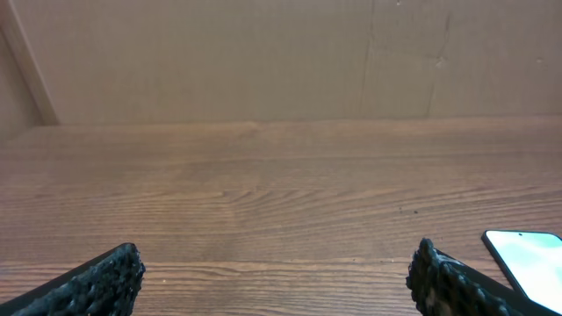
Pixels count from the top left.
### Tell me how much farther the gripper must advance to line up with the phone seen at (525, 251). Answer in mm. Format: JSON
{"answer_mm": 149}

